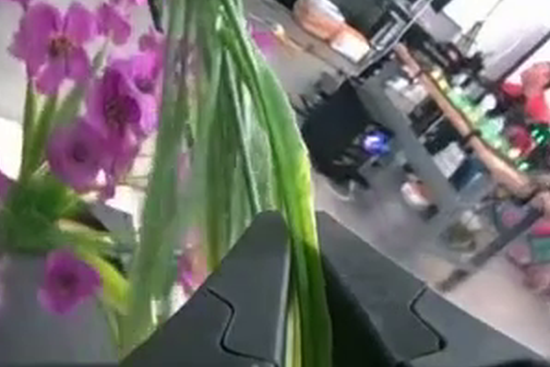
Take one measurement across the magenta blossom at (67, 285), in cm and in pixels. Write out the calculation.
Actual span ≈ 1.9 cm
Edges: (46, 265), (82, 300)
Span in the image = sqrt((82 - 46)^2 + (300 - 265)^2) = 50 px
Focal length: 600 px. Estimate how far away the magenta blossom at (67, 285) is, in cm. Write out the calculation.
Distance = focal length * actual span / span in the image = 600 * 1.9 / 50 = 22.8 cm
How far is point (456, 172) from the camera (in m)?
3.333
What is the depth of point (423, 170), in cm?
326.7
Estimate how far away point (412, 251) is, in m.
3.259
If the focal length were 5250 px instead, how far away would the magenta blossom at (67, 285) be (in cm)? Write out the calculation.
Distance = focal length * actual span / span in the image = 5250 * 1.9 / 50 = 199.5 cm
